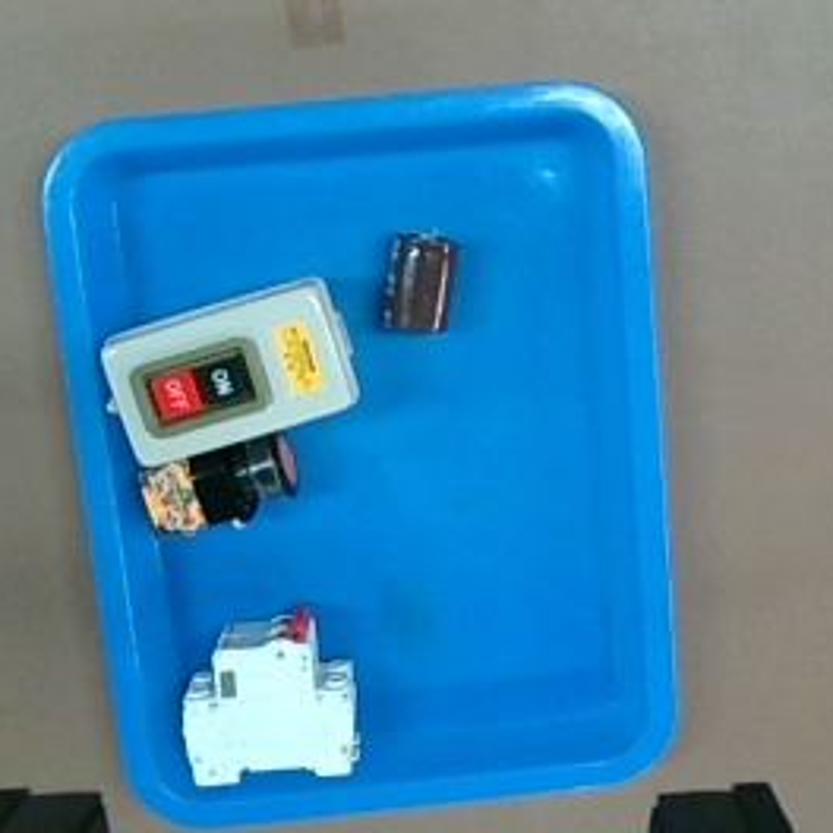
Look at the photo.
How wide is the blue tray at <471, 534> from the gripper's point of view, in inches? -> 10.3 in
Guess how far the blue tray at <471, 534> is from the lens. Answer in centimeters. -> 59.5 cm from the camera.
